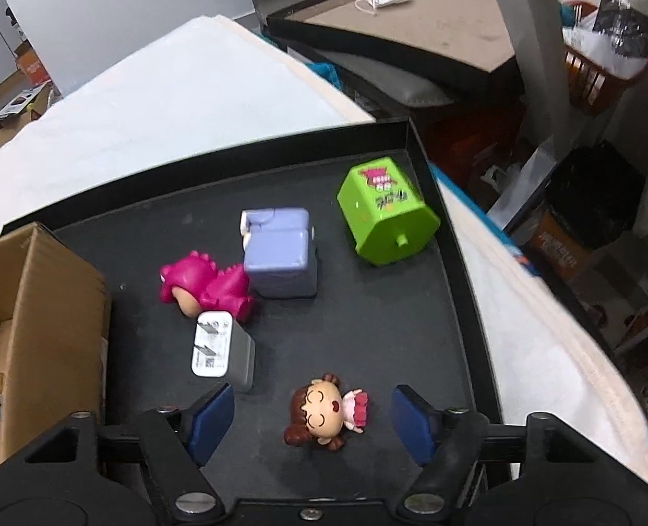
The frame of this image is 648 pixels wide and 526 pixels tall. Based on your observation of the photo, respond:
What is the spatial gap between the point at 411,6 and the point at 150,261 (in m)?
0.590

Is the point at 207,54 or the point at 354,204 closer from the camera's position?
the point at 354,204

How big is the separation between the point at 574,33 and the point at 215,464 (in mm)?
607

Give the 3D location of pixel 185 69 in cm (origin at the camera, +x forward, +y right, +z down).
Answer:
(45.7, -18.3, -26.6)

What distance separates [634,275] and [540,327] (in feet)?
2.216

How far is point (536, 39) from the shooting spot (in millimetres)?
257

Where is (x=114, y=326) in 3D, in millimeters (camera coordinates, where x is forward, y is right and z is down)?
(270, -165, 47)

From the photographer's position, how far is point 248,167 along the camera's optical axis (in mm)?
316

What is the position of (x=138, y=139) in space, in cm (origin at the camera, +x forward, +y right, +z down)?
(39.2, -20.9, -14.5)

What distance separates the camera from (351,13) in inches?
21.42

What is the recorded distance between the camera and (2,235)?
1.008 feet

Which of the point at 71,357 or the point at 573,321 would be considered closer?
the point at 71,357

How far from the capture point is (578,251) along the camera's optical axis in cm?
56.2

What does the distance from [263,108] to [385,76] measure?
152mm

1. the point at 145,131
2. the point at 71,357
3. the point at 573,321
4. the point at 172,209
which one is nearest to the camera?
the point at 71,357

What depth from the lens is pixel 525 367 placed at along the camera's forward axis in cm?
21.7

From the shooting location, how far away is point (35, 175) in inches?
15.91

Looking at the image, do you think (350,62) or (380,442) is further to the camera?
(350,62)

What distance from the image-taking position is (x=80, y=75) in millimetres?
1190

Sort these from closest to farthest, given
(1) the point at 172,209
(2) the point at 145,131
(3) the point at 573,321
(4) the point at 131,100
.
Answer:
(3) the point at 573,321
(1) the point at 172,209
(2) the point at 145,131
(4) the point at 131,100

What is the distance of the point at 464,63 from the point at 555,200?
32.6 cm

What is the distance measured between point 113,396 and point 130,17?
1.517 m

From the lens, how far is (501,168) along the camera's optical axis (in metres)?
0.656
